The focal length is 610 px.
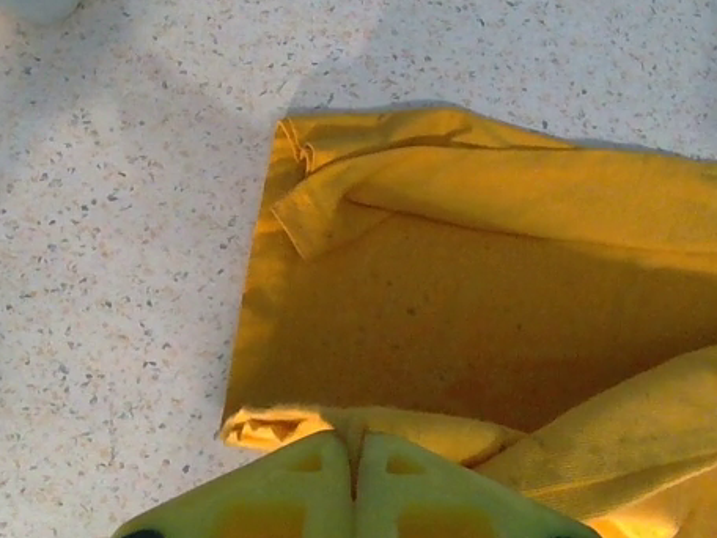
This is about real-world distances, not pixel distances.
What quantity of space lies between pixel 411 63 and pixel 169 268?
0.499ft

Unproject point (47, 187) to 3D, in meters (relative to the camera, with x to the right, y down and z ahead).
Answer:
(-0.136, -0.035, 0.262)

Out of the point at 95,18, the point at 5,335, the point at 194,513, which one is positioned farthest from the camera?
the point at 95,18

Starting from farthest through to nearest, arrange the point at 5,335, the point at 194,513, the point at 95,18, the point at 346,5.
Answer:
1. the point at 346,5
2. the point at 95,18
3. the point at 5,335
4. the point at 194,513

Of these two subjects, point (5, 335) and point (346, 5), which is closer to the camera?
point (5, 335)

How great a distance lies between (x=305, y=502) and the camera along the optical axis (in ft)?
0.235

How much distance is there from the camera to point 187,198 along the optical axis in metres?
0.273

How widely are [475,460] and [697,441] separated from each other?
0.100 metres

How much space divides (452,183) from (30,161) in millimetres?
188

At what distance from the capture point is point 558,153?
0.300 metres

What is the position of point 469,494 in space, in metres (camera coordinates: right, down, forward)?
(0.013, 0.026, 0.072)

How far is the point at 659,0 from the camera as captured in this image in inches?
12.97

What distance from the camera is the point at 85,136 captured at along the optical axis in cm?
26.8

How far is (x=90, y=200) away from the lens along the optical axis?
265 millimetres

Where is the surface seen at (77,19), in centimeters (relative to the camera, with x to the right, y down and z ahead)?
(-12.9, -11.4, 27.2)

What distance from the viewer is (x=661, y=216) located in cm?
30.8

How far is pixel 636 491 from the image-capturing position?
265 mm

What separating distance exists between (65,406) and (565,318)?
0.750 feet

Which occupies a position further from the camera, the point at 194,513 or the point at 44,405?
the point at 44,405

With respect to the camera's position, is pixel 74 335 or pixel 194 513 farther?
pixel 74 335

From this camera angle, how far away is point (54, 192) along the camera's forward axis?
26.3 centimetres

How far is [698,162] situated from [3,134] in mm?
337

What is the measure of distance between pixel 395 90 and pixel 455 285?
3.89 inches
